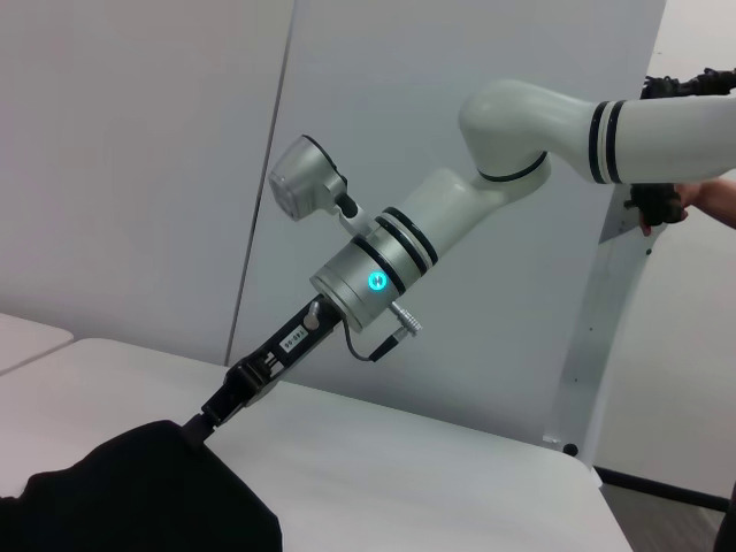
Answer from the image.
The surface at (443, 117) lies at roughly 75cm from the camera.
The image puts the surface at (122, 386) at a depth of 68cm.
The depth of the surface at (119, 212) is 80cm.
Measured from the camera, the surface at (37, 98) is 79cm away.
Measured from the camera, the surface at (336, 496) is 56cm away.
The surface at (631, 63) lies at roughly 73cm from the camera.
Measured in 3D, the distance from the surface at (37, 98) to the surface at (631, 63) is 64cm.
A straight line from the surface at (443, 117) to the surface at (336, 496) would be 41cm long.
